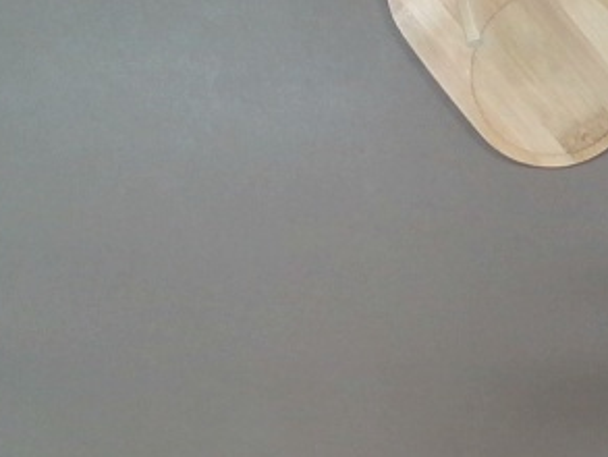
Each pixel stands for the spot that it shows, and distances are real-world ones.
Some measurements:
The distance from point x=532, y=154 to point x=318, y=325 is 0.213 m.
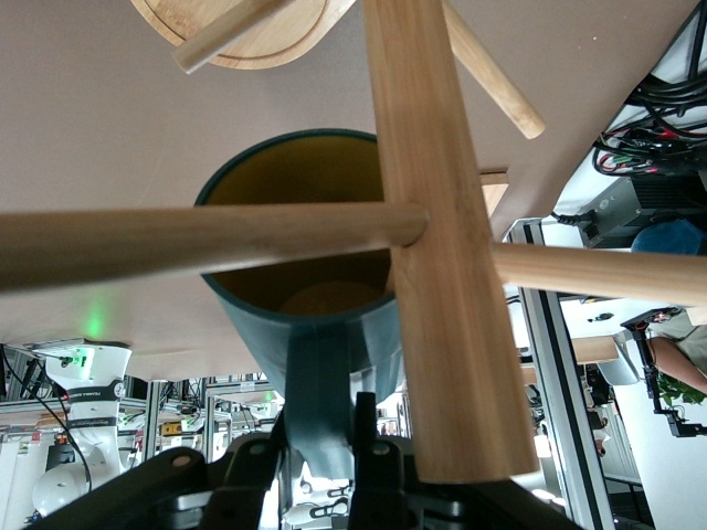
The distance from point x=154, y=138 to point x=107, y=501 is 0.391 m.
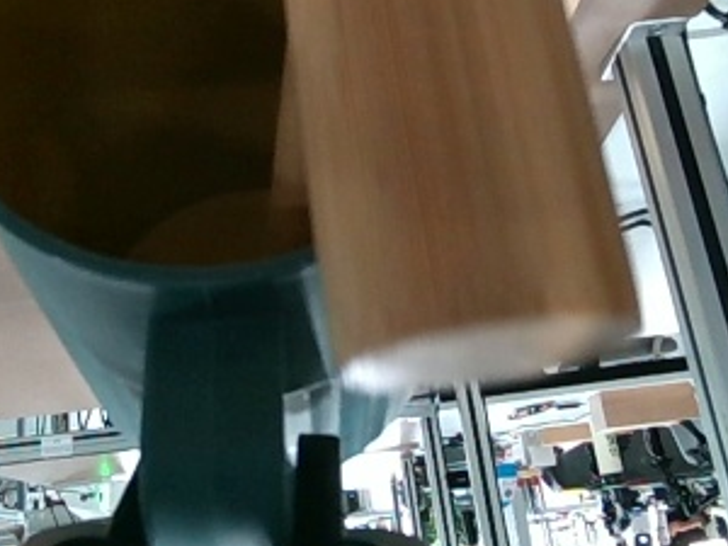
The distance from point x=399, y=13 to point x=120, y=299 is 0.056 m.
